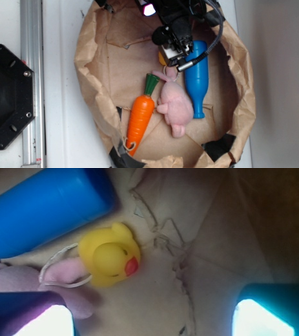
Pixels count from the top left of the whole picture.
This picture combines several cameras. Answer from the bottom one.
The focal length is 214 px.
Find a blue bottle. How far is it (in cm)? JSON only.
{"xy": [37, 223], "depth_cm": 10.1}
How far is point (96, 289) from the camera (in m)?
0.132
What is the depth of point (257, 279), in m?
0.122
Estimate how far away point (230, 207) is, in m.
0.118
